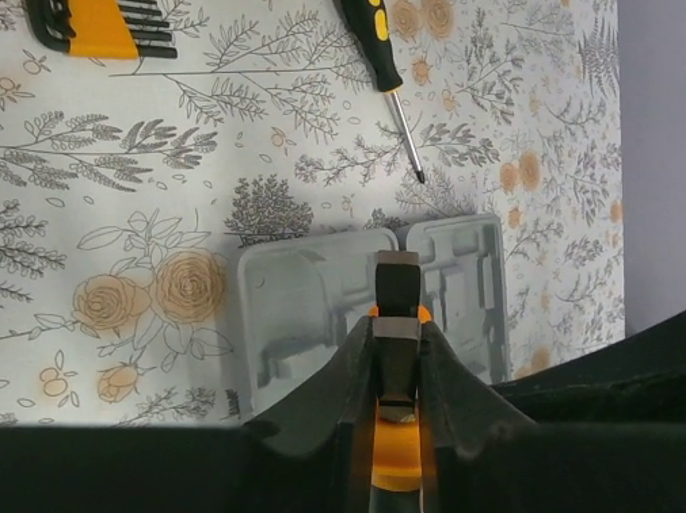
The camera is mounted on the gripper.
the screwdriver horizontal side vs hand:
left
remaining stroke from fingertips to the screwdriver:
25.5 centimeters
